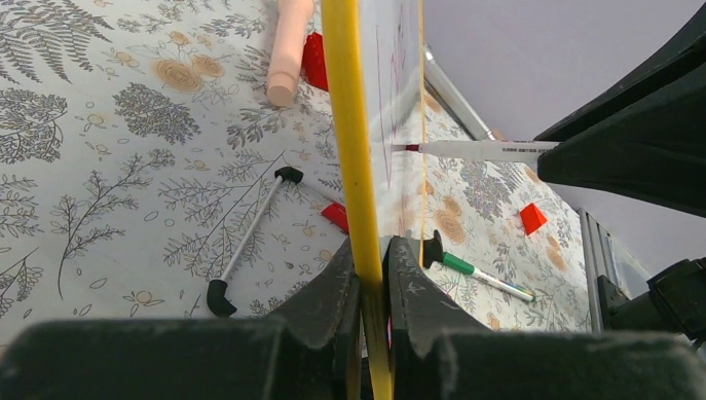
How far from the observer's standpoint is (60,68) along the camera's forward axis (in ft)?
1.041

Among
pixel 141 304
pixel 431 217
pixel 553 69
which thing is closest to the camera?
pixel 141 304

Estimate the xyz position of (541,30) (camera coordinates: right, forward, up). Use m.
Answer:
(0.322, 0.728, 0.290)

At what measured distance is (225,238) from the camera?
309 millimetres

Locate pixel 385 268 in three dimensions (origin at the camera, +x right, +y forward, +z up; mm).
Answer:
(9, 113, -18)

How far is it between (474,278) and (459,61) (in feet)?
1.586

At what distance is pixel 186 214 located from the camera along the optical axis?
0.992 feet

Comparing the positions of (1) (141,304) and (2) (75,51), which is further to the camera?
(2) (75,51)

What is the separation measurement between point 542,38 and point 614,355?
0.818m

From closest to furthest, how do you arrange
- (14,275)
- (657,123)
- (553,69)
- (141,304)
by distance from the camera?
(657,123), (14,275), (141,304), (553,69)

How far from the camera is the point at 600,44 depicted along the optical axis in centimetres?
70.5

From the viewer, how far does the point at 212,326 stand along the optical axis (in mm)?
35

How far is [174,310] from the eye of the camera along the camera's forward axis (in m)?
0.258

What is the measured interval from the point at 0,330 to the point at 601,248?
2.683 feet

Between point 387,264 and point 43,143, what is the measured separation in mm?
259

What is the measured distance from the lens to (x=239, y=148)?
373 millimetres

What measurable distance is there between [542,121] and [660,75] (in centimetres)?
66.5

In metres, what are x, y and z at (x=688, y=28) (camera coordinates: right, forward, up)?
(0.140, 0.173, 0.072)

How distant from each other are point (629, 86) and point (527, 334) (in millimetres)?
189

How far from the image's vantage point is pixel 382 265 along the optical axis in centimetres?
11.4

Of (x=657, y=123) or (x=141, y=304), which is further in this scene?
(x=141, y=304)

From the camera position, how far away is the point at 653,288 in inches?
21.06

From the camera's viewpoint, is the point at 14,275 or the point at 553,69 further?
the point at 553,69
